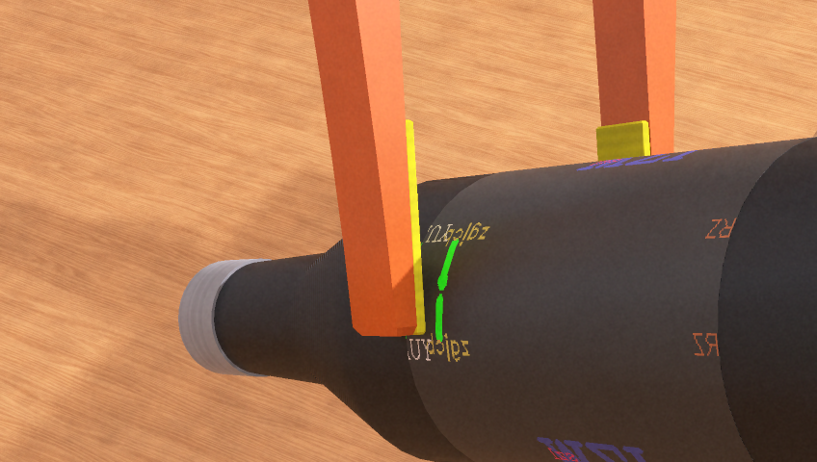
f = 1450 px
Prompt: depth check: the bottle at [565, 315] beyond the spot at [306, 291]?
Response: No

Prompt: The spot at [751, 169] — depth?
Response: It's 22.2 centimeters away.

Prompt: Depth ordering question: the spot at [410, 61] in front of the spot at [324, 298] relative to the camera?
Response: No

Prompt: Tell me the distance from the camera to the spot at [468, 427].
Response: About 26.6 centimeters.

